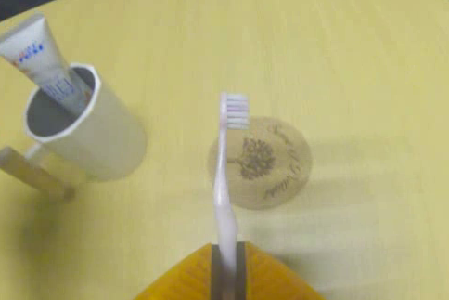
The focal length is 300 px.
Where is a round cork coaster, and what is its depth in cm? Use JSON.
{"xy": [270, 161], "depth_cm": 26.4}
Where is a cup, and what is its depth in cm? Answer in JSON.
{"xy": [97, 139], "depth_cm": 21.7}
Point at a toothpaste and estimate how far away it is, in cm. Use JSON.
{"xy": [27, 46], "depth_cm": 16.1}
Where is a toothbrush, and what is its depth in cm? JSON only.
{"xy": [233, 102], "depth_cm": 16.6}
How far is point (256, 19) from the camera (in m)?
0.375
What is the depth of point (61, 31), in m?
0.462
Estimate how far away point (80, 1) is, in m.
0.507
